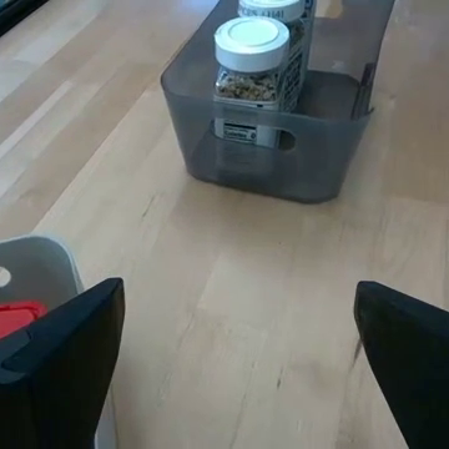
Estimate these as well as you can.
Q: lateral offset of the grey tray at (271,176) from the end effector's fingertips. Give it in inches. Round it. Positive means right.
2

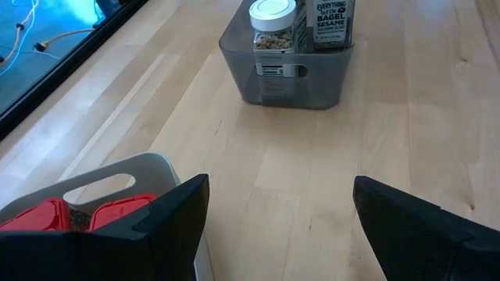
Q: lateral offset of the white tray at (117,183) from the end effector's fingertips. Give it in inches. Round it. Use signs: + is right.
-6

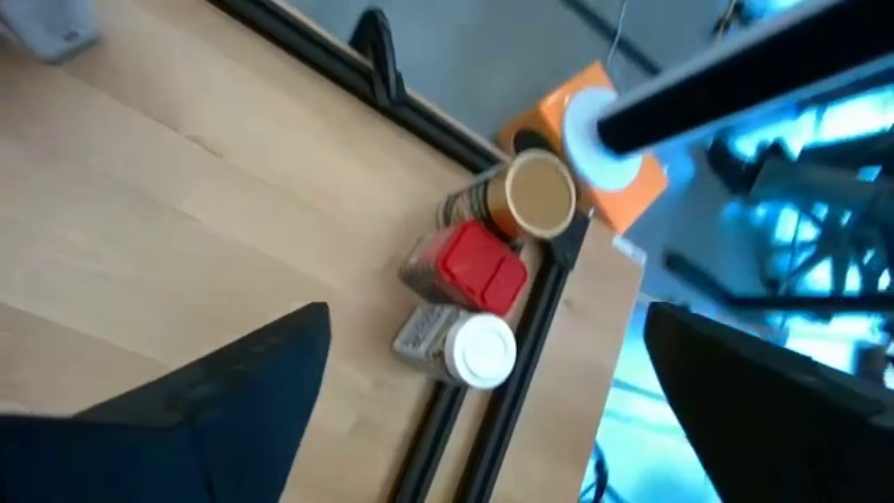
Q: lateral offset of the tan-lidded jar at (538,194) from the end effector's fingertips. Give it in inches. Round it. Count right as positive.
2

